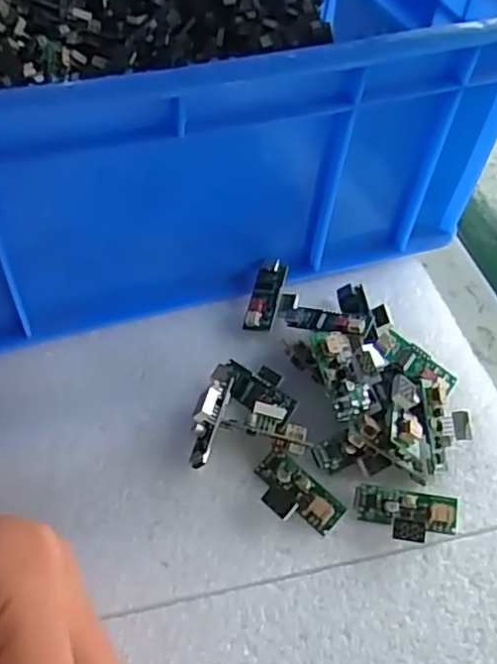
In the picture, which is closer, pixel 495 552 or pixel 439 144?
pixel 495 552

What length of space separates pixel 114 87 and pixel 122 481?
147 millimetres

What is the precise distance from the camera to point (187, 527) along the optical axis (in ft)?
0.797

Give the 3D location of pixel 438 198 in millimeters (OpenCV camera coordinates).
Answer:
(99, -69, 338)

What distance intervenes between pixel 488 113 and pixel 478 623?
21.6 cm

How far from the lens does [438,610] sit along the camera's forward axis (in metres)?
0.230

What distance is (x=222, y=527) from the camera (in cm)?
24.5

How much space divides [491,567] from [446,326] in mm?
119

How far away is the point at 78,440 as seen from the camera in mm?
265

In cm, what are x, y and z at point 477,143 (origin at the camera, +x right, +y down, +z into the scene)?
(10.9, -9.0, 31.0)

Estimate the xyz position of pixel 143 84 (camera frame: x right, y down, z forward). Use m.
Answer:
(-0.035, -0.082, 0.214)

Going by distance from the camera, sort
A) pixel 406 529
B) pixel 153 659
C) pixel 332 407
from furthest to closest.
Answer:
pixel 332 407 > pixel 406 529 > pixel 153 659

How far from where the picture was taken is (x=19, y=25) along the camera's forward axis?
37.9 centimetres

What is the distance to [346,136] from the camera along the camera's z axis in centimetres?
26.8

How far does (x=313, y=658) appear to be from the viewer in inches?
8.50

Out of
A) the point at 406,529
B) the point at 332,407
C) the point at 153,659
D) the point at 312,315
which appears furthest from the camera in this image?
the point at 312,315

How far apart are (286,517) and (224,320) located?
10.7 cm

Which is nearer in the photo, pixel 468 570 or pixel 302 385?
pixel 468 570

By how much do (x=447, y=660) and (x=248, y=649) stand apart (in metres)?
0.069

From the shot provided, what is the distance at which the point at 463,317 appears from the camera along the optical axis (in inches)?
14.57

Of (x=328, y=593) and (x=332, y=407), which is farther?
(x=332, y=407)

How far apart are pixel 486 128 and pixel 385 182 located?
0.172 feet

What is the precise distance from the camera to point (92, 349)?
29.5cm
